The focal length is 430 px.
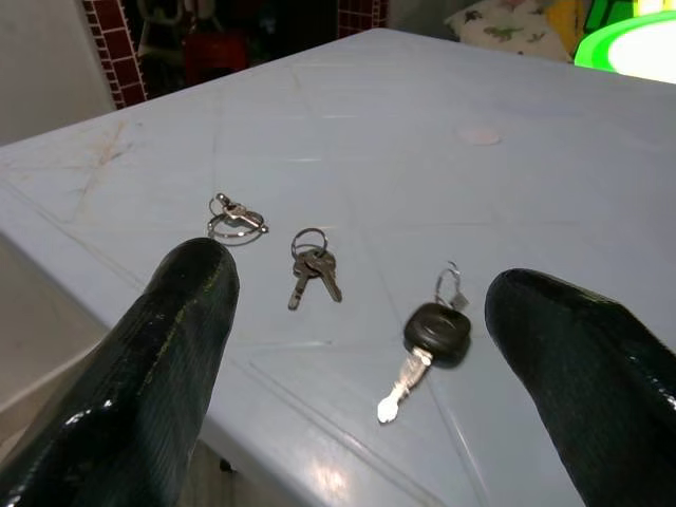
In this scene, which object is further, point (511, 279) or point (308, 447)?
point (308, 447)

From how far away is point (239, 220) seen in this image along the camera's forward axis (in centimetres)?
34.7

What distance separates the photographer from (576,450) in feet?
0.250

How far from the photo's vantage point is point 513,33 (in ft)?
4.153

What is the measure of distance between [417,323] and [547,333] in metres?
0.168

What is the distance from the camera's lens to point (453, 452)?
203 mm

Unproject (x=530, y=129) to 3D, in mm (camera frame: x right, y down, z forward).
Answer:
(212, -143, 500)

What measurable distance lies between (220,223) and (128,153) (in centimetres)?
18.0

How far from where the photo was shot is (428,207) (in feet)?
1.203

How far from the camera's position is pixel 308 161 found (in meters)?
0.432

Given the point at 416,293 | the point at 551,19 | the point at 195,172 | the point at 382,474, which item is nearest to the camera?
the point at 382,474

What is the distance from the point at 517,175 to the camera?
1.352 feet

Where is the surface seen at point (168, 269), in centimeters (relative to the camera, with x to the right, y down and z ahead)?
(-3.6, 0.3, 8.6)

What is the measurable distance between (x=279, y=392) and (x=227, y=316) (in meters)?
0.144

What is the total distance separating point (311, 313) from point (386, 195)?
152 mm

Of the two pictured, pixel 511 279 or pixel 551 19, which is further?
pixel 551 19

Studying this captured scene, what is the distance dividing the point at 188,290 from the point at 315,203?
296mm

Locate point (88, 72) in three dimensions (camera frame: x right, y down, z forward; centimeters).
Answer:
(-48.9, -34.1, 80.8)

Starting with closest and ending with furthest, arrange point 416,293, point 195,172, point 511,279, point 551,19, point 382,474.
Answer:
point 511,279
point 382,474
point 416,293
point 195,172
point 551,19

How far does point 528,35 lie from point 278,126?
1.080 m

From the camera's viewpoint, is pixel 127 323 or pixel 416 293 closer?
pixel 127 323

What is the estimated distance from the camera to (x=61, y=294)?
0.302 metres

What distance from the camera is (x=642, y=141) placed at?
1.562 ft
